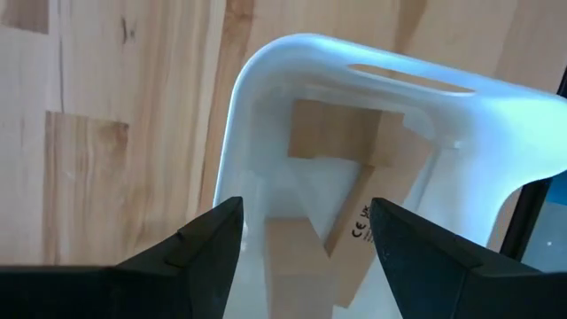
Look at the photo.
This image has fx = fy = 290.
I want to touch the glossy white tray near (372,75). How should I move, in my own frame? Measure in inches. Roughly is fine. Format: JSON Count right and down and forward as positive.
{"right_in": 2, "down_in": -2, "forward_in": 3}
